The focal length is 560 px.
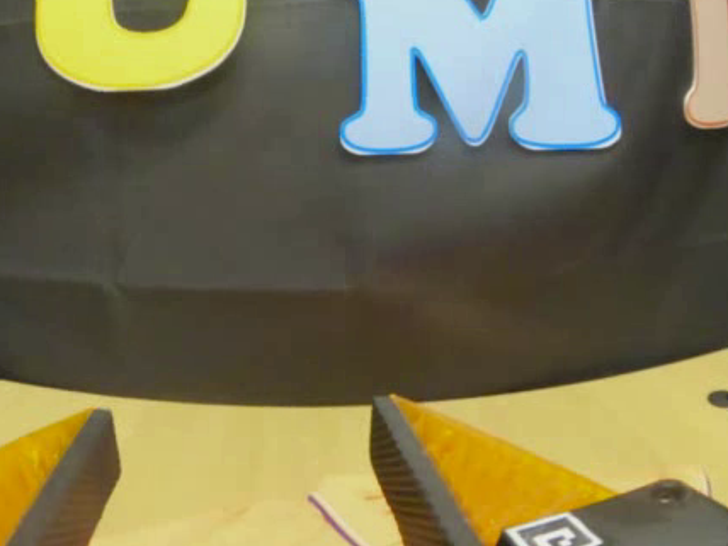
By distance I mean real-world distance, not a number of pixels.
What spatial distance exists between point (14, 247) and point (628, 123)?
838 millimetres

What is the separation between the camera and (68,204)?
607 mm

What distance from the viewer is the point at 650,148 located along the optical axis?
659 mm

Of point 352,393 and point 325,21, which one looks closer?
point 325,21

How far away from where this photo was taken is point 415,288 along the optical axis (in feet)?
2.230

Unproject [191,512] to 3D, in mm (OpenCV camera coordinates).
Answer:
(-148, 275, 470)

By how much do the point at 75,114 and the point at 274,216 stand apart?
292 millimetres

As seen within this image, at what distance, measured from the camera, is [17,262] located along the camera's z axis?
0.620m

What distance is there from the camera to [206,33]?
0.569 meters

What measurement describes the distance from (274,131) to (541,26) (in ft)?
1.217

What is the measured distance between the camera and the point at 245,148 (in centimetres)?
61.4

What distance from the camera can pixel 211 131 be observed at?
1.982 ft

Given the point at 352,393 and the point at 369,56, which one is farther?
the point at 352,393

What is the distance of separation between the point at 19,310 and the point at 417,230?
21.46 inches

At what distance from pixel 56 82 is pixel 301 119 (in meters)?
0.320

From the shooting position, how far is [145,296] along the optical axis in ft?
2.133

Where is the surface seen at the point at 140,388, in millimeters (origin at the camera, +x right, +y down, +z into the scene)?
(-292, 191, 687)

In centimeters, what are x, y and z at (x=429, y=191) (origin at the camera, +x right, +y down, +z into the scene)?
(8.1, -10.9, 65.3)

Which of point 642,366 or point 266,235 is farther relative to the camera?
point 642,366

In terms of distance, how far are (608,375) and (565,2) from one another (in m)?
0.587

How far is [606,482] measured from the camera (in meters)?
0.509
